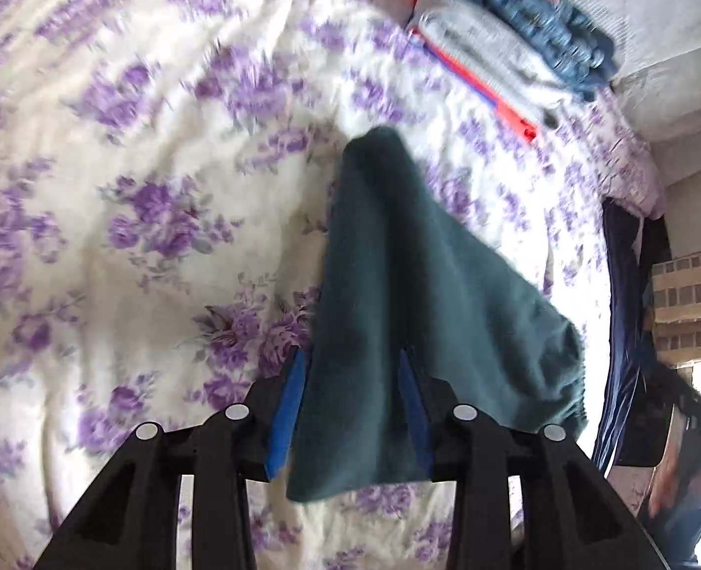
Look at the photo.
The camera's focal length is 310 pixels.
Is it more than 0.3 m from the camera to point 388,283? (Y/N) N
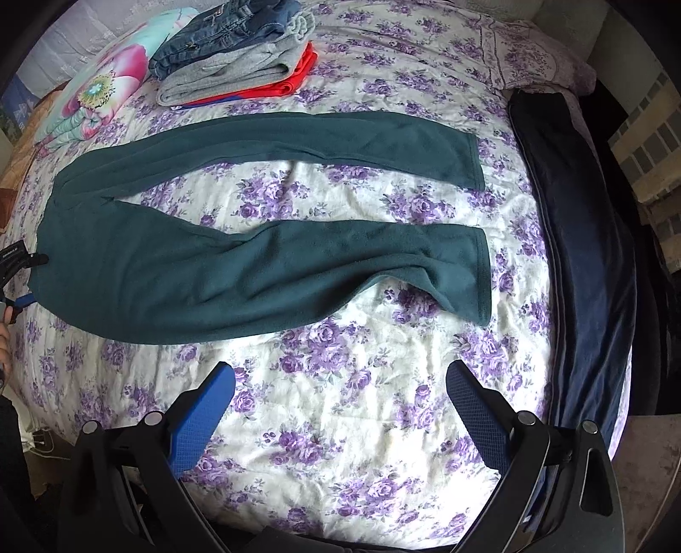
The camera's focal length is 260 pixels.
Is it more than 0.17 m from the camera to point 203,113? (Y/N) Y
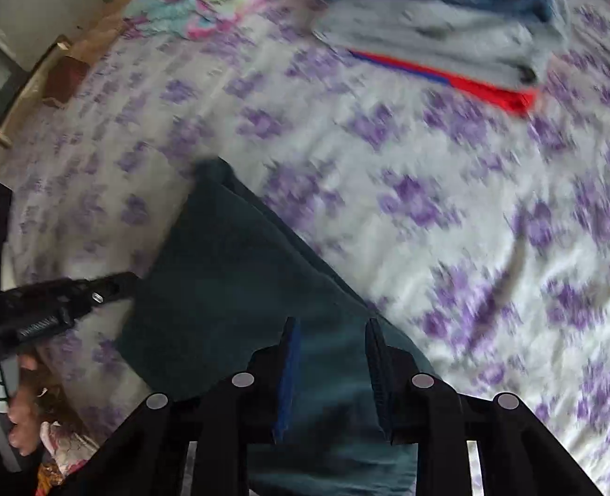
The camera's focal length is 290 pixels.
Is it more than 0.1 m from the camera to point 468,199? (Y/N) Y
